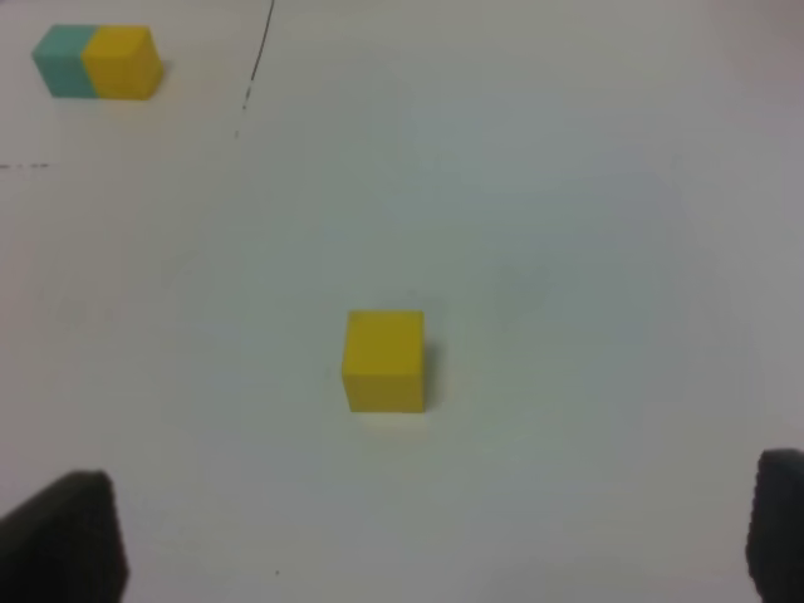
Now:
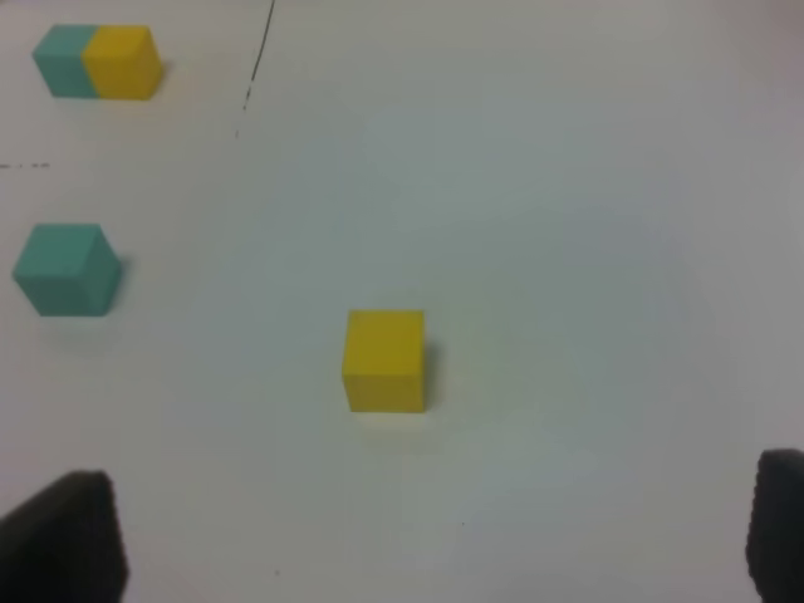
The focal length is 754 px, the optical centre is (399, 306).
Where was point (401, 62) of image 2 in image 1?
[401, 61]
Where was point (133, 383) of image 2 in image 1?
[133, 384]
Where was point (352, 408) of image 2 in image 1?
[352, 409]
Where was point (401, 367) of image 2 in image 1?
[401, 367]
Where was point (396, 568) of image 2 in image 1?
[396, 569]
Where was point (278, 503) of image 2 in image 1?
[278, 503]
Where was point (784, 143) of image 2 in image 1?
[785, 142]
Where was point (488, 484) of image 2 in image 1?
[488, 484]
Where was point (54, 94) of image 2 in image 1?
[53, 94]
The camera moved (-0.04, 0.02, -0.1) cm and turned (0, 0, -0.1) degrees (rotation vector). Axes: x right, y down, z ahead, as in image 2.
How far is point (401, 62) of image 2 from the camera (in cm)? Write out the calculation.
Match in image 1: (401, 61)
Lens distortion: small
Corrected for the turn = (401, 61) rotated by (0, 0, 0.1) degrees = (401, 61)
Disparity in y = 61 - 62 = -1 px, too small to triangulate
Estimated depth ≈ 61.3 cm
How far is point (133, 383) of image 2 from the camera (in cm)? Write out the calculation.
Match in image 1: (133, 384)
Lens distortion: small
Corrected for the turn = (133, 384) rotated by (0, 0, 0.1) degrees = (133, 384)
Disparity in y = 384 - 383 = 1 px, too small to triangulate
Estimated depth ≈ 43.2 cm
